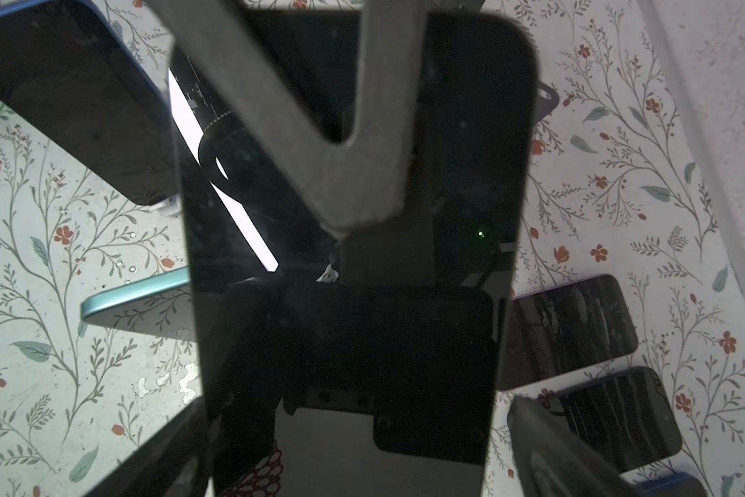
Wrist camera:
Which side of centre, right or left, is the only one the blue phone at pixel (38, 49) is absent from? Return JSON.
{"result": "right"}
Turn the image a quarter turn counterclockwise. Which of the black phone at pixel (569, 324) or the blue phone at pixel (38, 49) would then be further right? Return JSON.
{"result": "the black phone"}
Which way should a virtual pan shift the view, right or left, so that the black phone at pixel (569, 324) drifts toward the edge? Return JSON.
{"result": "left"}
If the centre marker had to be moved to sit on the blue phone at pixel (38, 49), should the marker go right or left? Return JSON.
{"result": "left"}
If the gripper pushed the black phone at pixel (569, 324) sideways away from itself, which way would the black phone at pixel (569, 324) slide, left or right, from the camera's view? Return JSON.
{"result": "right"}
